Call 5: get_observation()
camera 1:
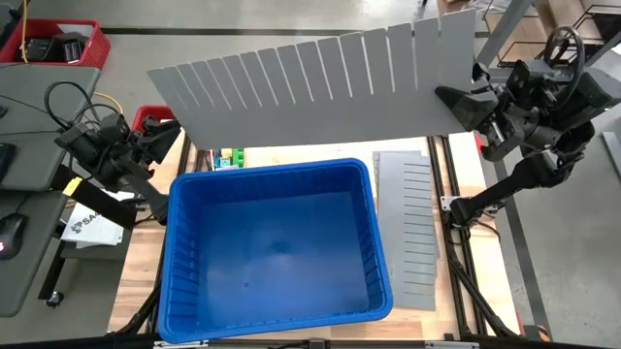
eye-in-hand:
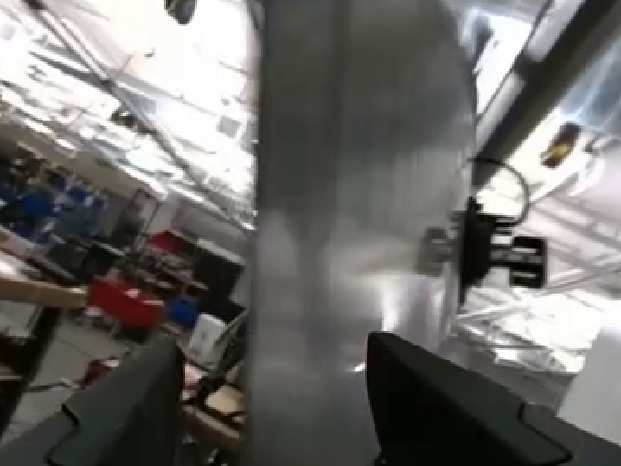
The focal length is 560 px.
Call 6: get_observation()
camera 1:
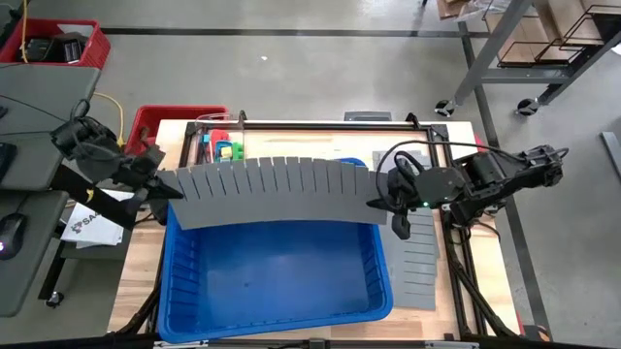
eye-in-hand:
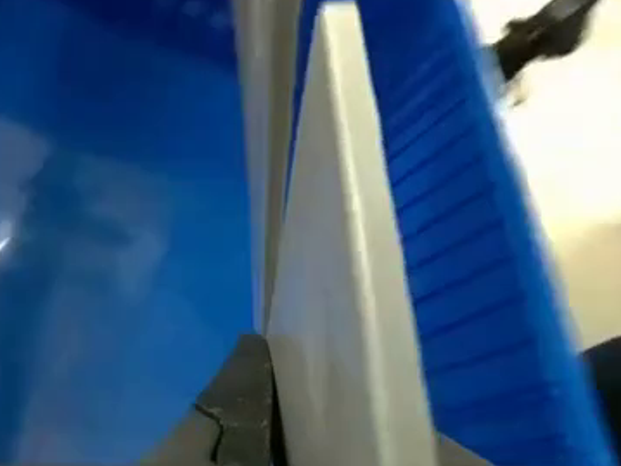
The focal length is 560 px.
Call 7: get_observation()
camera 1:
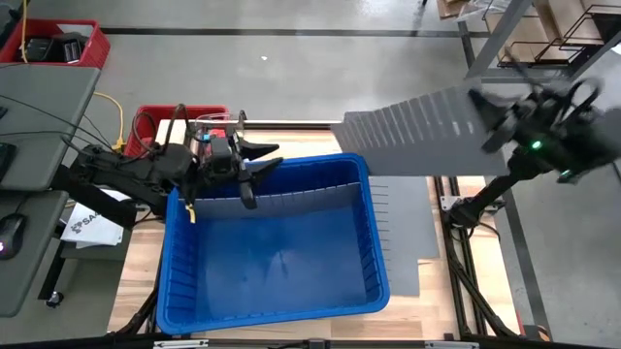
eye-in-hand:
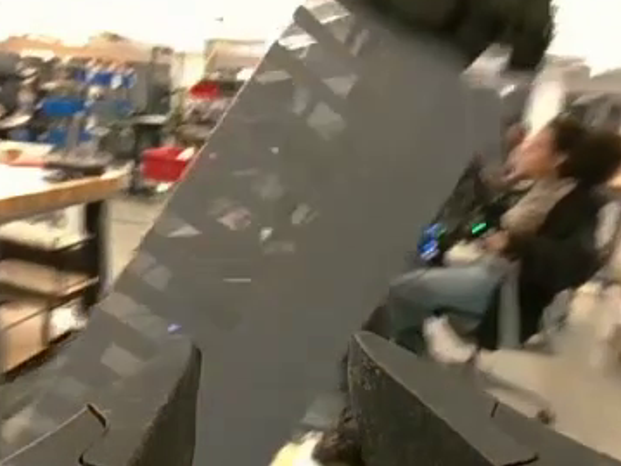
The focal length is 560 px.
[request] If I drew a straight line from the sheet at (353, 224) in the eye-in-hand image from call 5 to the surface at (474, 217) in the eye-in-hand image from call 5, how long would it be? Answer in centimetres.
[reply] 47.5 centimetres
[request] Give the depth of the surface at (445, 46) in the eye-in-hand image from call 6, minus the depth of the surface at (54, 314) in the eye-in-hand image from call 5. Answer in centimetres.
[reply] -131.3 centimetres
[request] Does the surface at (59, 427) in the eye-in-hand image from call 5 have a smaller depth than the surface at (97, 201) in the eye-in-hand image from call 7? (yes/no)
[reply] Yes
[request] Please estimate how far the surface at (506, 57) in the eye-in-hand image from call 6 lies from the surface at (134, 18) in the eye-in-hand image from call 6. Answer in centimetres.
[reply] 61.3 centimetres
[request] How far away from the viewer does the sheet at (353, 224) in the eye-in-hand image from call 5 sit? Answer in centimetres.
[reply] 11.6 centimetres
